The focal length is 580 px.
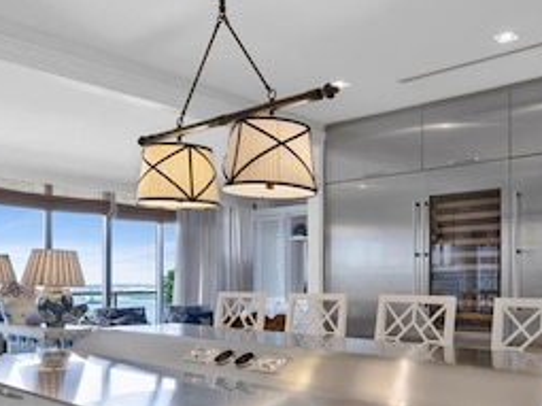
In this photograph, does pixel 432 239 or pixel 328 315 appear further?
pixel 432 239

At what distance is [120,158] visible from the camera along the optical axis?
690 centimetres

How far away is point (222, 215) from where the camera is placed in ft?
27.8

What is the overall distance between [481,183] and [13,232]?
20.4 feet

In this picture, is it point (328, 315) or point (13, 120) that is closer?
point (328, 315)

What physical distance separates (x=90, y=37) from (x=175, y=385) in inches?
86.7

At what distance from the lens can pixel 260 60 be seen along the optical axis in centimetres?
373

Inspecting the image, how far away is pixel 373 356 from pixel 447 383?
33 cm

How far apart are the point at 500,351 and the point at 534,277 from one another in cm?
168

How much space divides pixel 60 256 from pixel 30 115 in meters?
2.30

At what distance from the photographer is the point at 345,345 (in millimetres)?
2311

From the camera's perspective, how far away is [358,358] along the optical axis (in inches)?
76.2

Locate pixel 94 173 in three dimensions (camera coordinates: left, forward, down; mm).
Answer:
(2136, 7716, -303)

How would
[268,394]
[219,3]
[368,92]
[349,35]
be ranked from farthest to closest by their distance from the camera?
[368,92] > [349,35] > [219,3] > [268,394]

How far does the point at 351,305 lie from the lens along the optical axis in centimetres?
471

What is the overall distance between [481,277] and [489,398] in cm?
250

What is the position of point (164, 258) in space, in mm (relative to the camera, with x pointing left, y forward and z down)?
(1554, 9051, 898)

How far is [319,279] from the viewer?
498 centimetres

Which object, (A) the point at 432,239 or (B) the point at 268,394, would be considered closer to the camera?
(B) the point at 268,394

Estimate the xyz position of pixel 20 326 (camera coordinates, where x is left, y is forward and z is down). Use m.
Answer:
(1.89, 4.65, 0.98)

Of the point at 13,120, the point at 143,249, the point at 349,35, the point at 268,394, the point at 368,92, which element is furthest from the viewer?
the point at 143,249

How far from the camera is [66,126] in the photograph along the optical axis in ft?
18.2

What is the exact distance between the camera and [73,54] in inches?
145
